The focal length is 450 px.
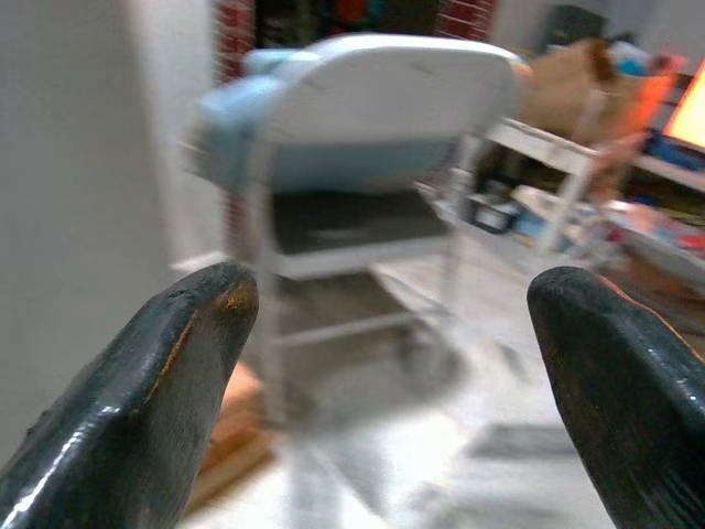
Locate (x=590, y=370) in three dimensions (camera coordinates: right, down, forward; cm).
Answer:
(4.0, 1.8, 7.5)

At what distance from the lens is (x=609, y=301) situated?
76 mm

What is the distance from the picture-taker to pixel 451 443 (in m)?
0.904

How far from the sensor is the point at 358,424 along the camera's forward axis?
915 mm

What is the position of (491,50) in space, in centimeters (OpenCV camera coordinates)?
(20.0, -30.7, 64.2)

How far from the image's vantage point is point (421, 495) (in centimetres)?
82.1

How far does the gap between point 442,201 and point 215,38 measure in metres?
0.586

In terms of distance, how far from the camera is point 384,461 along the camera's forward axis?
0.863 m

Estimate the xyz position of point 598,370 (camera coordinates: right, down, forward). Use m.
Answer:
(0.040, 0.018, 0.073)

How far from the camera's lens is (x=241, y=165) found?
70.4 cm

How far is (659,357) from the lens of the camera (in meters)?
0.063

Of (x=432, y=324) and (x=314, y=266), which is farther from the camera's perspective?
(x=432, y=324)

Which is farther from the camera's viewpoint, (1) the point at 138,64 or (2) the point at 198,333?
(1) the point at 138,64

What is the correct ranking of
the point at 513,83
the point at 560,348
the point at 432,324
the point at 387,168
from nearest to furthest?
the point at 560,348
the point at 513,83
the point at 387,168
the point at 432,324

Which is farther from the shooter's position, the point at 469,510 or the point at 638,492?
the point at 469,510

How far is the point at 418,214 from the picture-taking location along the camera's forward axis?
89.0cm

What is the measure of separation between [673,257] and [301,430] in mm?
926

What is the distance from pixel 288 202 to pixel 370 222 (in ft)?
0.533

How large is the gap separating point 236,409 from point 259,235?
0.989 feet

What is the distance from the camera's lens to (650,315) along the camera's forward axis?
0.233ft

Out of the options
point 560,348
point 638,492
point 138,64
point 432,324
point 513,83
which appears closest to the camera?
point 638,492
